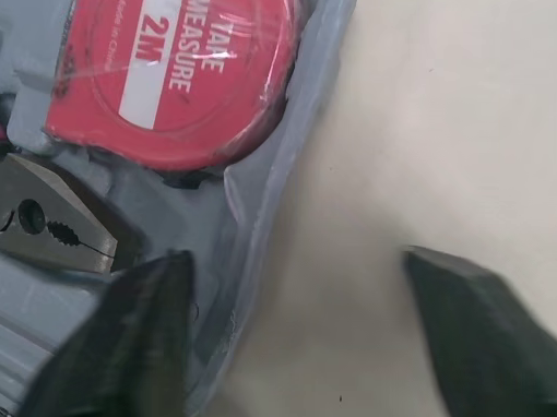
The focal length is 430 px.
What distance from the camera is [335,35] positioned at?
0.273ft

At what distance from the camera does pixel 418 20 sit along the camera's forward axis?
0.10m

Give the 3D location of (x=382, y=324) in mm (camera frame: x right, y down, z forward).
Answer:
(24, 27, 98)

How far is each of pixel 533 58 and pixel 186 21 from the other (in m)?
0.08

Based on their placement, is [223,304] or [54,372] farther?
[223,304]

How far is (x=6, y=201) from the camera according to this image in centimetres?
10.8

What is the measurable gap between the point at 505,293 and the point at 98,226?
86 mm

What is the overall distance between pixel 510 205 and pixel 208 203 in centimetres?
7.0

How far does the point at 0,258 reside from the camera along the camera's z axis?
0.11 meters

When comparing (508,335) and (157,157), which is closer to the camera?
(508,335)

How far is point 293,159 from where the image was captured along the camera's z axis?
8.4 cm

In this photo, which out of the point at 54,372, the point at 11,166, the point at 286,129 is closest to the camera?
the point at 54,372

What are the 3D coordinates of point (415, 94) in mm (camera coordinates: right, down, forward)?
(32, -27, 101)

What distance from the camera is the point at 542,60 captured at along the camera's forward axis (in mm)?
96

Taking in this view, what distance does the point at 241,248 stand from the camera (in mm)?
88

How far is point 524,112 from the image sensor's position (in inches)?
3.79

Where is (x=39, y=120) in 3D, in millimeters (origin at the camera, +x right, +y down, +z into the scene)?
(-60, -22, 106)

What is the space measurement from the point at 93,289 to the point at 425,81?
0.298 feet

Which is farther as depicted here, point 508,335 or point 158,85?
point 158,85

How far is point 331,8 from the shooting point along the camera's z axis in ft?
0.27

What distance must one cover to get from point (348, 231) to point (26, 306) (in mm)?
80

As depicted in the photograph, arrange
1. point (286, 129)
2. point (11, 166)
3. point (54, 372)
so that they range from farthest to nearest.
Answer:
point (11, 166) → point (286, 129) → point (54, 372)
